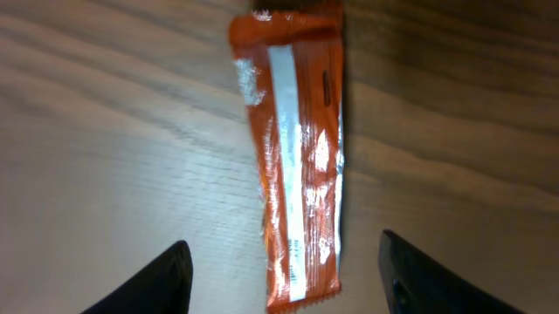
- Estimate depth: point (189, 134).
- 0.155 m.
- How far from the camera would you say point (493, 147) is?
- 0.153 m.
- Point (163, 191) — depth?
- 0.171 m.
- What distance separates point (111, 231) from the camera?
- 0.186 m.
